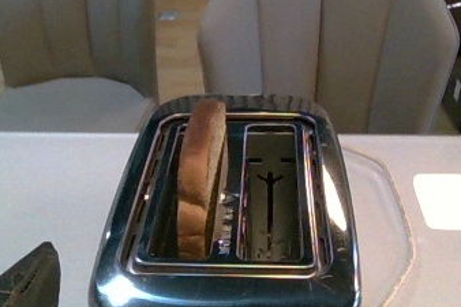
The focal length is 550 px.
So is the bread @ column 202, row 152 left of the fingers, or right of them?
left
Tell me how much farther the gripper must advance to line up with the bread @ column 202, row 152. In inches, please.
about 8.6 in
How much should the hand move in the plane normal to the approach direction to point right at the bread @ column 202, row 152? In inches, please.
left: 1.2 in and down: 4.2 in
